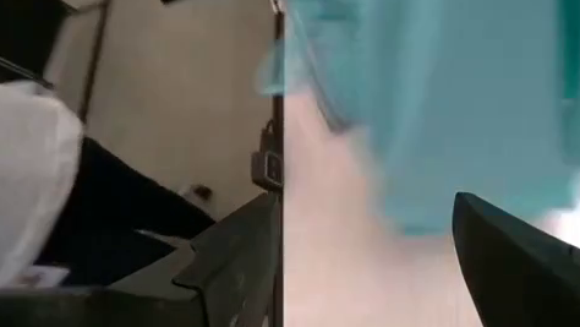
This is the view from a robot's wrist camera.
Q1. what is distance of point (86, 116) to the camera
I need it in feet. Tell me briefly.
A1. Point (86, 116) sits 7.6 feet from the camera.

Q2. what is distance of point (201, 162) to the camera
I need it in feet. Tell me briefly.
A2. Point (201, 162) sits 6.0 feet from the camera.

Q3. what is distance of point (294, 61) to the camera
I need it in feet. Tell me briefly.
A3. Point (294, 61) sits 2.2 feet from the camera.

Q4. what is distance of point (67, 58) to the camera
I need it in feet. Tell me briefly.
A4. Point (67, 58) sits 8.6 feet from the camera.

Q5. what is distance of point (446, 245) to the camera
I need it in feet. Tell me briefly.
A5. Point (446, 245) sits 1.6 feet from the camera.

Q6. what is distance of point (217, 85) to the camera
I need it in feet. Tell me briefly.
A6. Point (217, 85) sits 6.5 feet from the camera.

